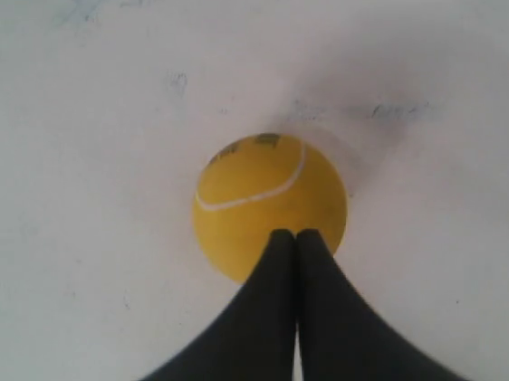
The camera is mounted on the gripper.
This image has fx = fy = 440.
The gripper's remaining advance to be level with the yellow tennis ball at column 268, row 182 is 0.035 m.
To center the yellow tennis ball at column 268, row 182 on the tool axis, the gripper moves 0.008 m left and 0.007 m up.
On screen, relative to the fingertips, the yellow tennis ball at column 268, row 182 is higher.
